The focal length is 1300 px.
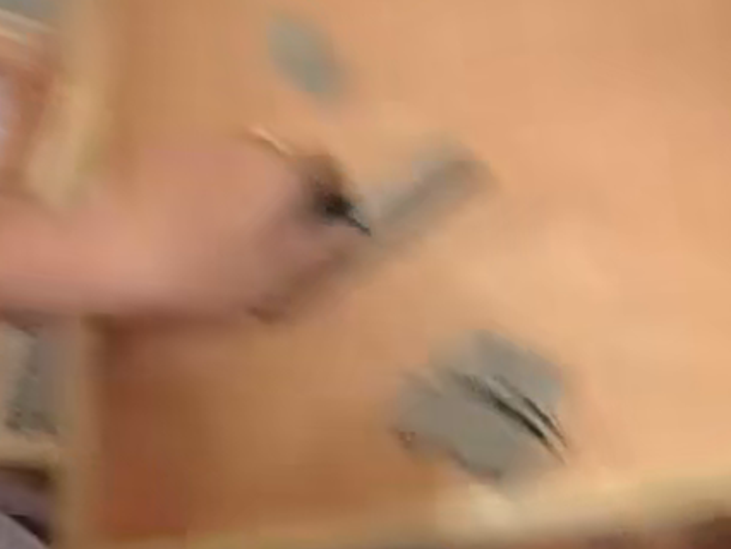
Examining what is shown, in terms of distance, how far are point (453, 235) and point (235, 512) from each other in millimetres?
141

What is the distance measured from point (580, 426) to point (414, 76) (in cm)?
19.1

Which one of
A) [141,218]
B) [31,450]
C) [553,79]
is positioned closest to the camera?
[141,218]

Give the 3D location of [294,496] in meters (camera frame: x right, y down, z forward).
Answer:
(-0.025, 0.081, 0.488)

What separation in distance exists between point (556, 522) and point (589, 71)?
221 mm

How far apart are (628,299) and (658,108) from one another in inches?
3.88

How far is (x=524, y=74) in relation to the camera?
0.593m

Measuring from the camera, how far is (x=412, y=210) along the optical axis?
0.542 meters

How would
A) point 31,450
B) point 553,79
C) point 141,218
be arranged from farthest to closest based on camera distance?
point 553,79, point 31,450, point 141,218

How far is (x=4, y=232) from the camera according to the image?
44.8 cm

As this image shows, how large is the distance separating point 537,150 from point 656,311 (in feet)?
0.300

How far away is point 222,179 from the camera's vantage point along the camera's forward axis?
51.0cm

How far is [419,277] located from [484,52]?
12.8 centimetres

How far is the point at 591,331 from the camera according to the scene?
518 mm

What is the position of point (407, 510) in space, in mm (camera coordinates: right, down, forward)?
(15, 83, 469)

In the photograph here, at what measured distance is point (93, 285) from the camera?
44.8cm

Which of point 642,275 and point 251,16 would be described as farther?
point 251,16

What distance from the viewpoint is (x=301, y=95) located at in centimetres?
57.9

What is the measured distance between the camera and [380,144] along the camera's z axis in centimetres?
56.7

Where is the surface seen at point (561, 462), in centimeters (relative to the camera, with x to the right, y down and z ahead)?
(7.2, 6.9, 48.1)

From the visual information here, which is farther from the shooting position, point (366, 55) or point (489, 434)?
point (366, 55)

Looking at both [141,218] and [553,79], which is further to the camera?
[553,79]

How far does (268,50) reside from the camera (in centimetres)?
59.8
